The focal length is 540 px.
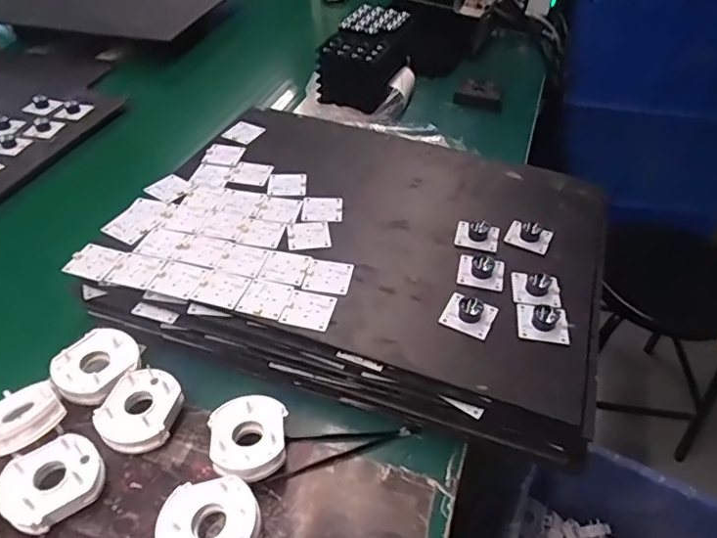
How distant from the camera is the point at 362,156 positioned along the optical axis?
69.8cm

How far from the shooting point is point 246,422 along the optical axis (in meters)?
0.460

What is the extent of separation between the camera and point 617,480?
983mm

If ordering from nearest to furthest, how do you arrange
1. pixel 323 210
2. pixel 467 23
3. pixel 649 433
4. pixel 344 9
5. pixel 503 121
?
pixel 323 210
pixel 503 121
pixel 467 23
pixel 649 433
pixel 344 9

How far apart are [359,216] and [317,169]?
0.103m

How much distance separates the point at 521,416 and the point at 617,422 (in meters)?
0.973

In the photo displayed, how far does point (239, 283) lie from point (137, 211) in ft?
0.547

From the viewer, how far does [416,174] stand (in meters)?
0.682

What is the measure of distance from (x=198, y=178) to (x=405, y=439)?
1.262ft

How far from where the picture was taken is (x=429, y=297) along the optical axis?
52.2 centimetres

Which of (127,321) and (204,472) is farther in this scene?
(127,321)

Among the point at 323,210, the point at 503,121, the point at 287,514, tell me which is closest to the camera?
the point at 287,514

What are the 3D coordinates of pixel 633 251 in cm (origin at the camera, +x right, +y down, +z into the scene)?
(60.3, -3.8, 118.1)

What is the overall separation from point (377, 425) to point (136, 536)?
214 millimetres

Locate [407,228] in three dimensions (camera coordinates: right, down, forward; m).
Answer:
(0.054, -0.045, 0.596)

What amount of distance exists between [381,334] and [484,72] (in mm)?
835

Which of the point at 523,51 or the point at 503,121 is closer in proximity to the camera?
the point at 503,121

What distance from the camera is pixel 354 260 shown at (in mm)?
554

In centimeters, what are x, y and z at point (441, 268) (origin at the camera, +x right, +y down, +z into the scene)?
(8.4, -0.1, 54.5)

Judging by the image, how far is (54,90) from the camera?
924 millimetres

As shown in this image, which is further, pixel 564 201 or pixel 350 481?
pixel 564 201

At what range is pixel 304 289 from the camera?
519 mm

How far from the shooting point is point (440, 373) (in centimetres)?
45.0
